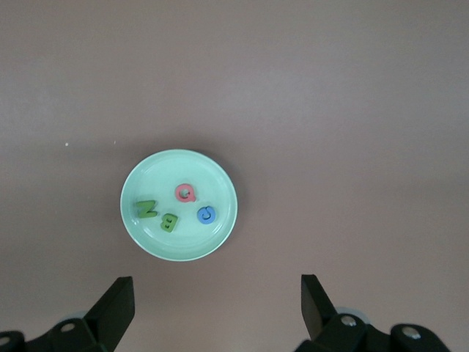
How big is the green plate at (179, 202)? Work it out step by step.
Real size ≈ 19.8 cm
Opposite edges: (120, 205), (237, 205)
Apparent size = 237 − 120 = 117 px
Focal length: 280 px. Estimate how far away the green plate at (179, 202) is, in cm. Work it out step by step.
Depth = focal length × real size ÷ apparent size = 280 × 19.8 ÷ 117 = 47.4 cm
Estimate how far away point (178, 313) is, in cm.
54.9
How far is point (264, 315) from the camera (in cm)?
55.6
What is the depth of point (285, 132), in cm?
48.9
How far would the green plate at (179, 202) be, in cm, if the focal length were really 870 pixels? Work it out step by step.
Depth = focal length × real size ÷ apparent size = 870 × 19.8 ÷ 117 = 147.2 cm
